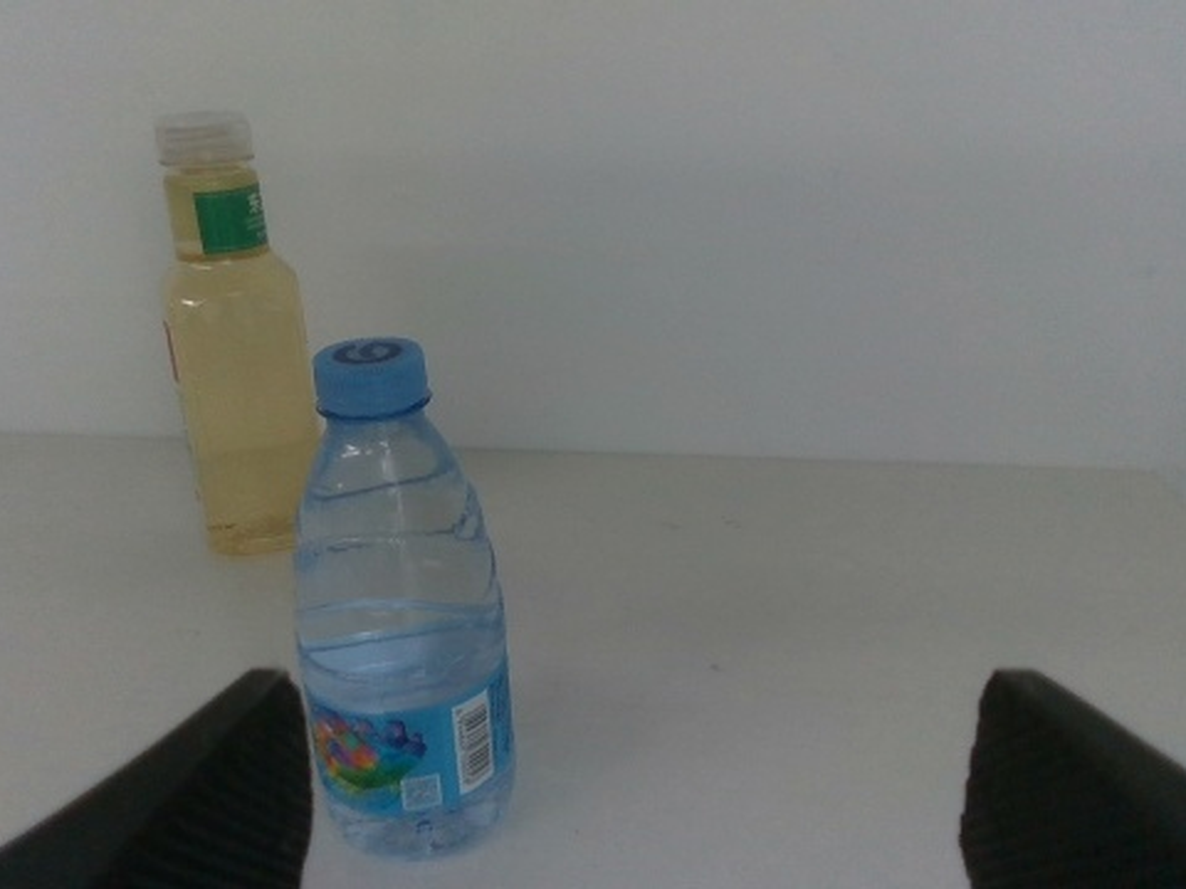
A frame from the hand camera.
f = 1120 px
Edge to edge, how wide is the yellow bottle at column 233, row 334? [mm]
60
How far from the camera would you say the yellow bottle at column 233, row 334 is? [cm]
50.8
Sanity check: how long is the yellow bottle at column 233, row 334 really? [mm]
209
